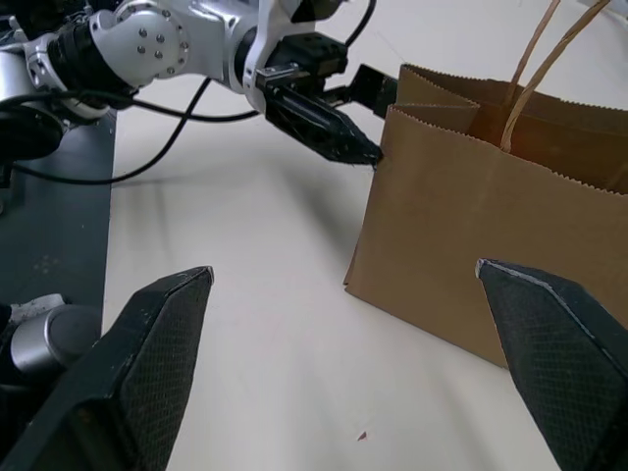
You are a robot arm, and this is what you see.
Question: What depth would a depth sensor at the camera report for point (276,213)?
Answer: 0.34 metres

Question: Judge whether point (24,43) lies more than 0.13 metres away from the camera.
Answer: Yes

Question: Estimate the distance from the camera to point (65,59).
Answer: 0.27 metres

Question: Distance from camera: which is greater, point (562,451) or point (440,182)?
Answer: Point (440,182)

